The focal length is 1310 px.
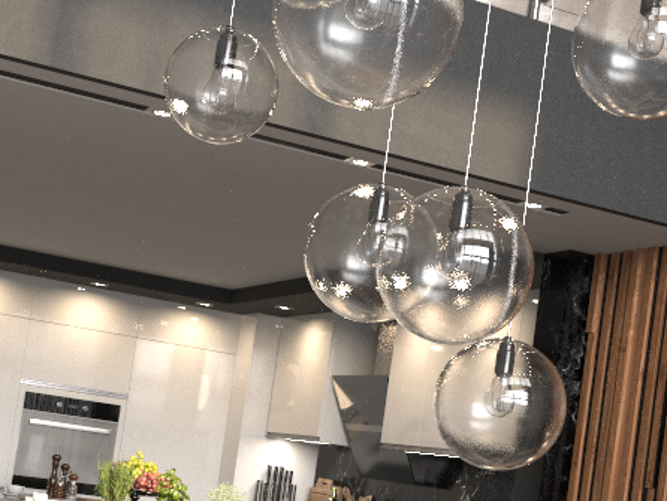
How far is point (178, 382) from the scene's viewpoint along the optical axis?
9.03 m

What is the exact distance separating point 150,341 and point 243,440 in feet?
3.06

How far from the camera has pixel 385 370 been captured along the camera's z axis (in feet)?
26.0

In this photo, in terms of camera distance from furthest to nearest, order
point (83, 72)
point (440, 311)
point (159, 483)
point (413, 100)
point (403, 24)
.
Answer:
point (159, 483)
point (413, 100)
point (83, 72)
point (440, 311)
point (403, 24)

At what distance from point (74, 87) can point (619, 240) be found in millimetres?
2357

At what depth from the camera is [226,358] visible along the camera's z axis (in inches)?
362

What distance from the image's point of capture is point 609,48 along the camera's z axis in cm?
212

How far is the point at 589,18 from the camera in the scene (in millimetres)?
2156

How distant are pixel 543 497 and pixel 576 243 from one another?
1094 millimetres

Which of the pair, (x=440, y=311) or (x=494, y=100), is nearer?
(x=440, y=311)

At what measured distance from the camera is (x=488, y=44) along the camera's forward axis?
15.4 ft

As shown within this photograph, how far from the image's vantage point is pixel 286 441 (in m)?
9.01

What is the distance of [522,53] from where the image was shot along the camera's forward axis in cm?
476

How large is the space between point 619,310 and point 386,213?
11.7ft

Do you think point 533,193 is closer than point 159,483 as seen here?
Yes

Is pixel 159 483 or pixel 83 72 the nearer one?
pixel 83 72

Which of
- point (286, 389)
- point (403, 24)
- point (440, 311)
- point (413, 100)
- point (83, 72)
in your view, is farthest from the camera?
point (286, 389)

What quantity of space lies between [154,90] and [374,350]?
4479mm

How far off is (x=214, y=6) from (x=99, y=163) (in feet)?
4.18

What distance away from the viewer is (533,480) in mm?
5619

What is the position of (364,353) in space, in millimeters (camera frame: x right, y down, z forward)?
(196, 664, 8369)

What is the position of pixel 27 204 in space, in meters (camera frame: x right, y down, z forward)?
(-1.51, -0.22, 6.52)

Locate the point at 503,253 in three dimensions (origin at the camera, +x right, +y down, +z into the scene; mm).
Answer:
(244, 6, 1901)
